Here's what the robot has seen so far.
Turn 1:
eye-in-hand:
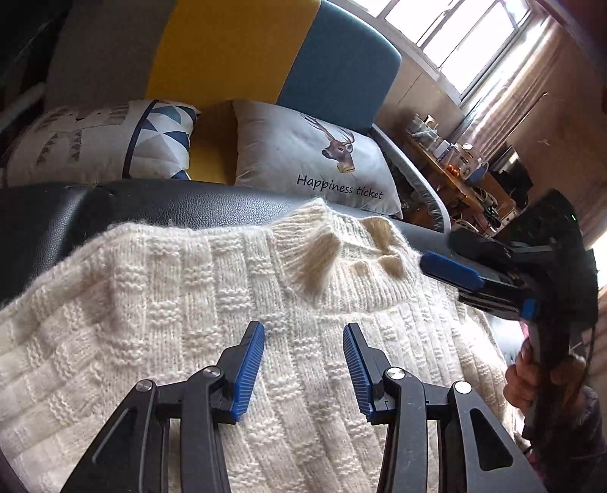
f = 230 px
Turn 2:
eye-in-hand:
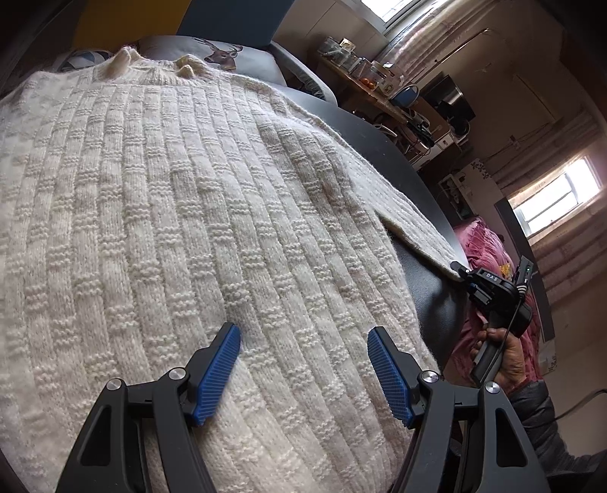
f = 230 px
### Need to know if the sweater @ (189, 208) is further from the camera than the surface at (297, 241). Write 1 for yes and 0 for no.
0

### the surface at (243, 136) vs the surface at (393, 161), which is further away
The surface at (393, 161).

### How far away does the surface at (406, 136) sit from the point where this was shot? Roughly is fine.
1359 millimeters.

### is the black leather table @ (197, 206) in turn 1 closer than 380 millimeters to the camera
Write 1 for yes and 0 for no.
1

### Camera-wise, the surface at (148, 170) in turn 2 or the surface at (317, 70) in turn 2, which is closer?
The surface at (148, 170) in turn 2.

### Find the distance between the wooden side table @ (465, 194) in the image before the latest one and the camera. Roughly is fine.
872 millimeters.

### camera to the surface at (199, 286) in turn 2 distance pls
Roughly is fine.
116 millimeters.

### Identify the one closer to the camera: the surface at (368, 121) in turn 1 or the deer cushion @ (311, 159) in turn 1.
The deer cushion @ (311, 159) in turn 1.

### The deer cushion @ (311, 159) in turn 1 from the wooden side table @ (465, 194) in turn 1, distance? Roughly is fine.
840 millimeters.

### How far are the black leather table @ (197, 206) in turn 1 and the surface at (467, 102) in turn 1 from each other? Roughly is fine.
1770 millimeters.

